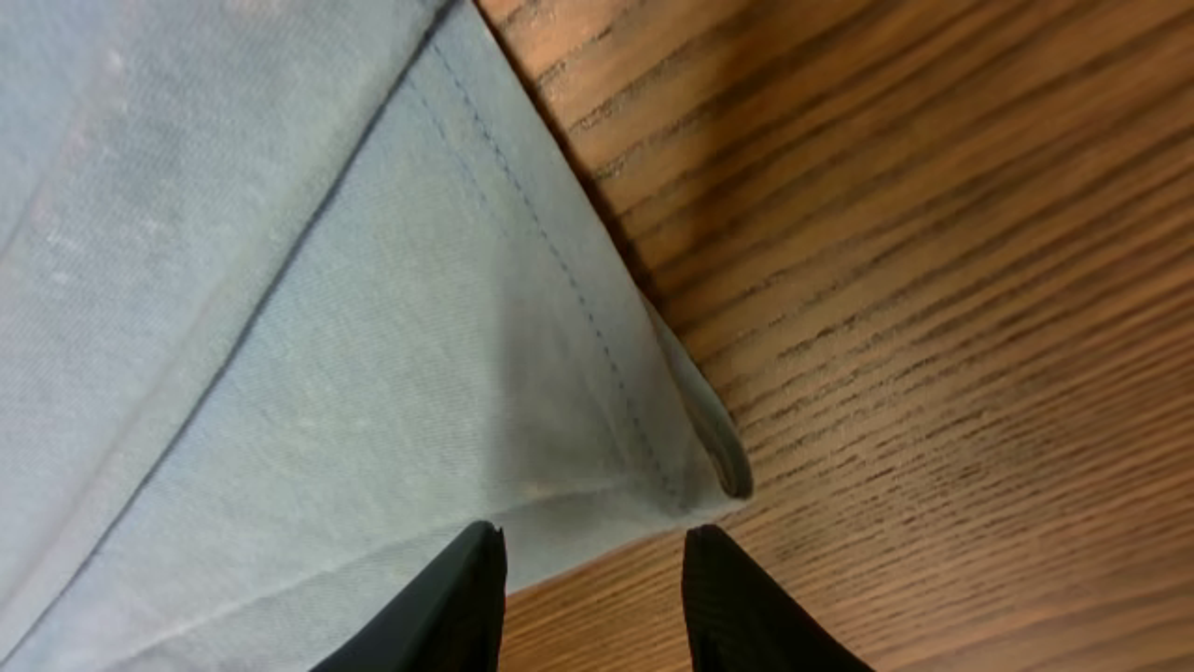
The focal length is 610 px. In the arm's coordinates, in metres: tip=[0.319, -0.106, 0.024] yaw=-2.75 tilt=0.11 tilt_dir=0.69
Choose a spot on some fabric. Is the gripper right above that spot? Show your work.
Fabric: pixel (338, 363)
Spot straight below the gripper: (606, 441)
Offset right in the picture ≈ -0.056 m
Offset up in the picture ≈ 0.012 m
Picture right, in the arm's axes = (cos(yaw), sin(yaw)) = (cos(-2.75), sin(-2.75)) = (-0.924, -0.382)
Picture up, in the arm's axes = (-sin(yaw), cos(yaw)) = (0.382, -0.924)
Move = offset right × picture right + offset up × picture up = -0.056 × (-0.924, -0.382) + 0.012 × (0.382, -0.924) = (0.056, 0.010) m
Goal = tip + move = (0.319, -0.106) + (0.056, 0.010) = (0.375, -0.096) m
Distance to move = √(0.056² + 0.010²) = 0.057 m
Lined up (within 0.02 m)? 0.057 ≥ 0.02, so no
